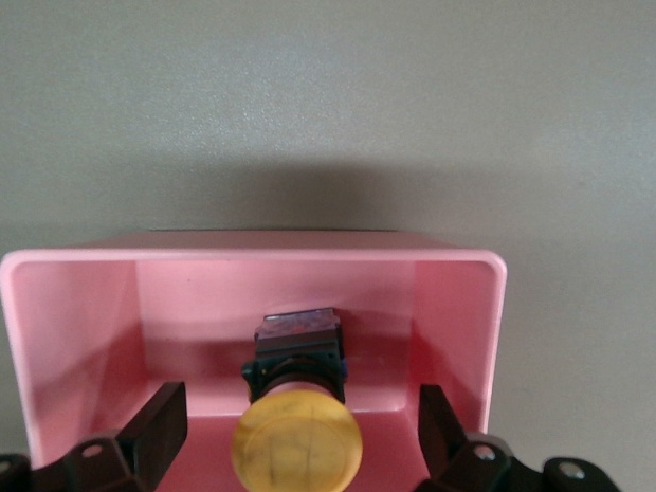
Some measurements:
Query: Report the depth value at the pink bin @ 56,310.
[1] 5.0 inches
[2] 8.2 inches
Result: 1
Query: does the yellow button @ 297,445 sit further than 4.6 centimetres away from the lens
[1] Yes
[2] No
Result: 1
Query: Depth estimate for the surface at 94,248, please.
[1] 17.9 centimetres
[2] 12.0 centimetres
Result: 2
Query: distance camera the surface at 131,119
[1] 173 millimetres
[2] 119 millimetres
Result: 1
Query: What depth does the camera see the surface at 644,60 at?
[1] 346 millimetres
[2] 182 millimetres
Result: 2
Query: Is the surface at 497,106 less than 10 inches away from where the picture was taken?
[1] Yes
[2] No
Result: 1
